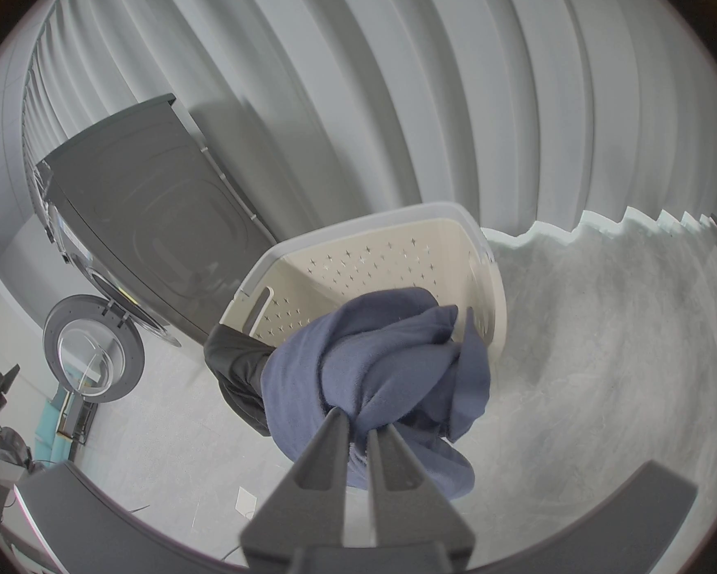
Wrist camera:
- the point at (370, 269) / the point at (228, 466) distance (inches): 29
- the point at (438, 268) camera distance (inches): 15
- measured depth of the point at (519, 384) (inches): 14
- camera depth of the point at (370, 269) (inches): 16
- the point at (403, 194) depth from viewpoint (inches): 25
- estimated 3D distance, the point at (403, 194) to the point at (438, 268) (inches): 14
